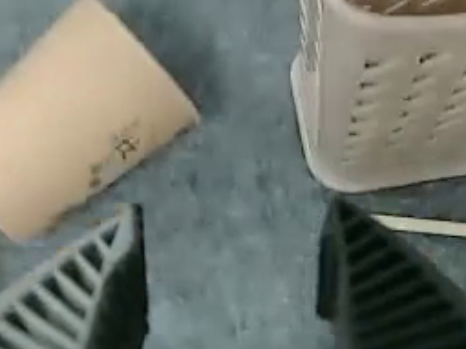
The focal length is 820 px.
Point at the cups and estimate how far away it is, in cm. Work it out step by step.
Location: (70, 121)
Edges: (9, 69), (109, 183)
Span in the image = √((109 - 9)² + (183 - 69)²) = 152 px
Actual span ≈ 6.1 cm
Depth = focal length × actual span / span in the image = 820 × 6.1 / 152 = 32.9 cm
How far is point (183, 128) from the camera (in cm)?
34.8
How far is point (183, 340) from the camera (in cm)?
33.3
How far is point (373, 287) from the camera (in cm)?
10.7
